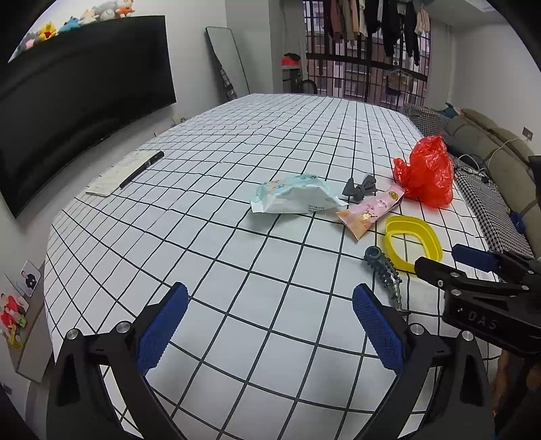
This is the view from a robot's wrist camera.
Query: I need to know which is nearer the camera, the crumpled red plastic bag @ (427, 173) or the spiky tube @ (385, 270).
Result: the spiky tube
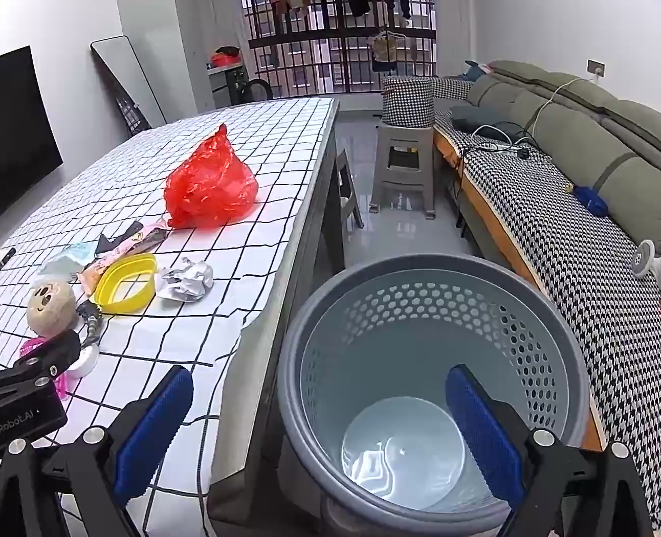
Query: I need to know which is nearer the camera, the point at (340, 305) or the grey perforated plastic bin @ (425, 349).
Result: the point at (340, 305)
